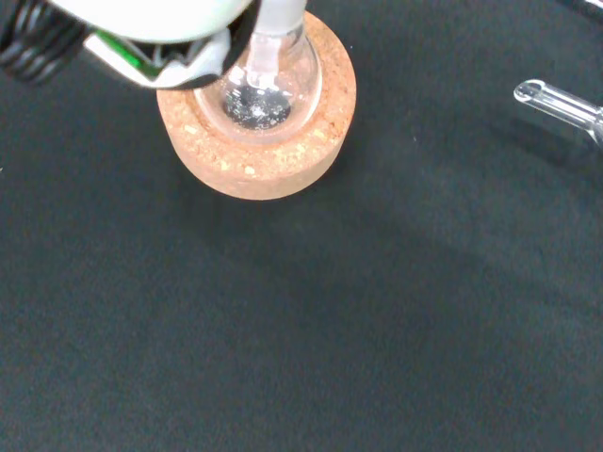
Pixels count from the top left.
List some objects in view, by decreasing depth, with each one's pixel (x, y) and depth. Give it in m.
- clear glass tube: [565, 106], 0.260 m
- round cork ring: [229, 167], 0.221 m
- clear glass tube: [273, 89], 0.216 m

